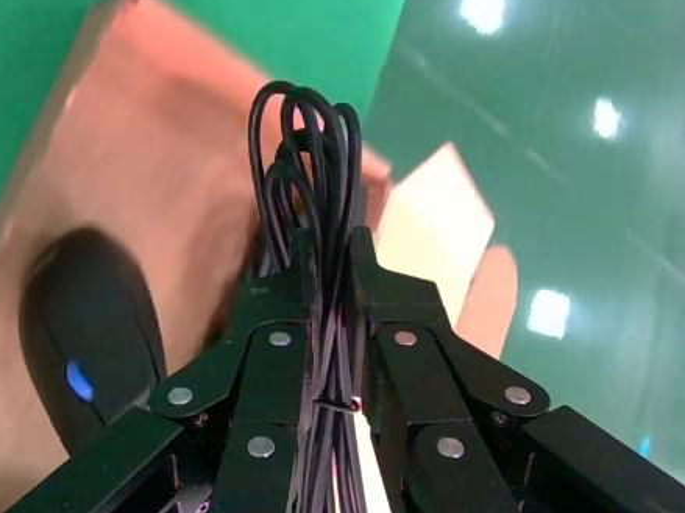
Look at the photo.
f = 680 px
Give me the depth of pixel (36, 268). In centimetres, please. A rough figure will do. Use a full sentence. From the viewpoint of this photo, pixel (36, 268) is 30 cm away.
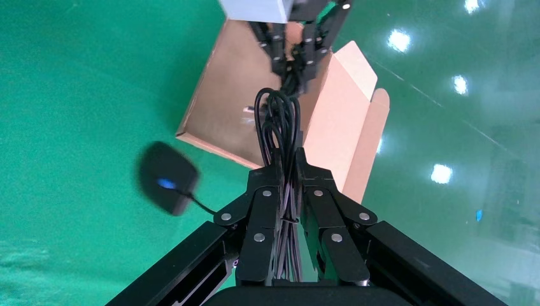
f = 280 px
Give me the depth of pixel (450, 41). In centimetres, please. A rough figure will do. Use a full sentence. From the viewpoint of this photo, pixel (450, 41) is 73 cm away.
